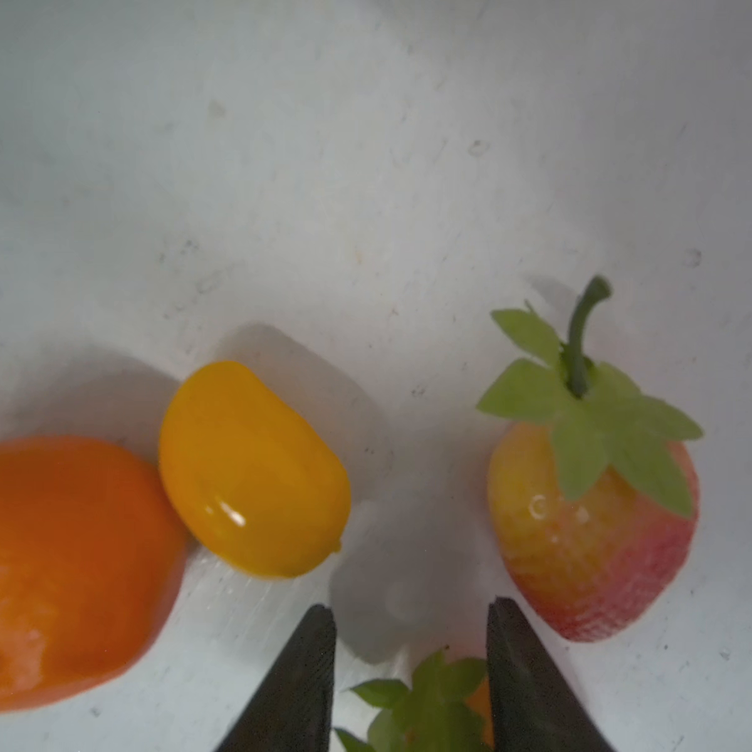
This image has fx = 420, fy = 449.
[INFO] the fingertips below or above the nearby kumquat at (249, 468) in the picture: below
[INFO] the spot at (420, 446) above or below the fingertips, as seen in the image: above
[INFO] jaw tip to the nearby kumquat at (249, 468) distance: 5 centimetres
